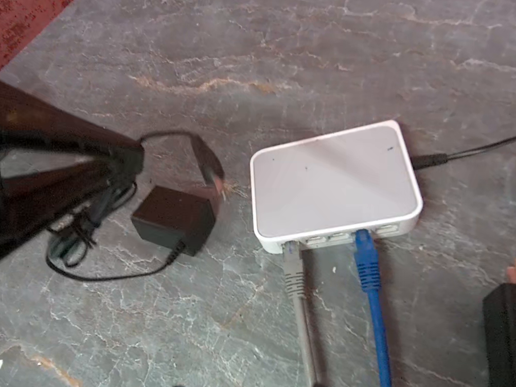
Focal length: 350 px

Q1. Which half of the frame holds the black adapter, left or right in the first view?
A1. left

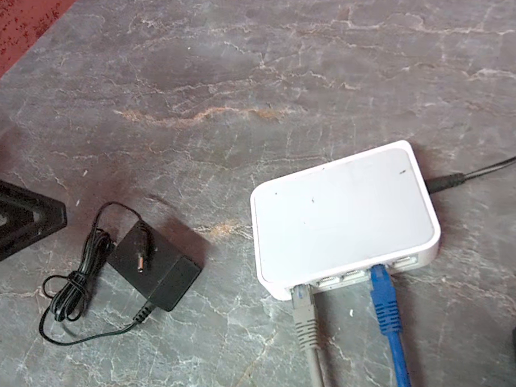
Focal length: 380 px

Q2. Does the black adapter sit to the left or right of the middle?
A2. left

